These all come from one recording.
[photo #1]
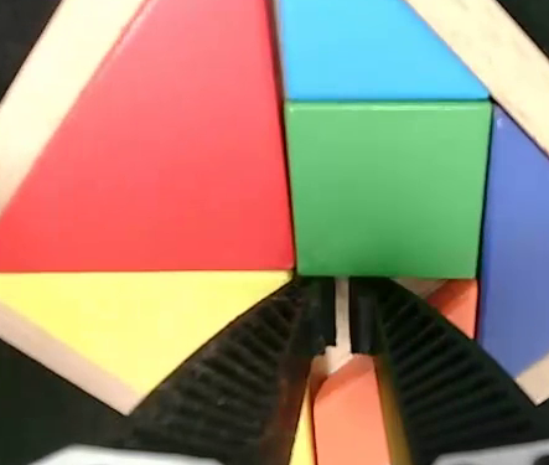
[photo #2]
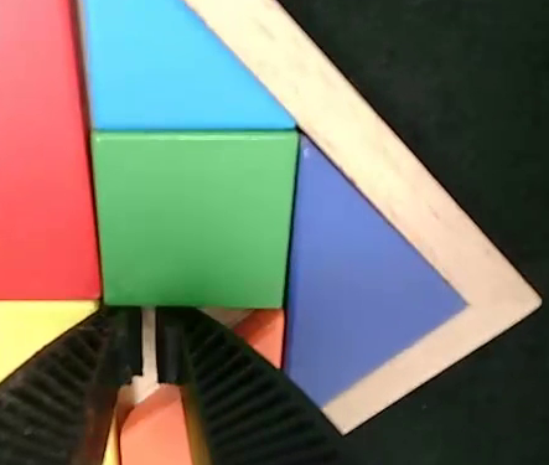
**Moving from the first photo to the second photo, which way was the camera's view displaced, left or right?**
Right

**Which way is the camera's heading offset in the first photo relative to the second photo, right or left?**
Left

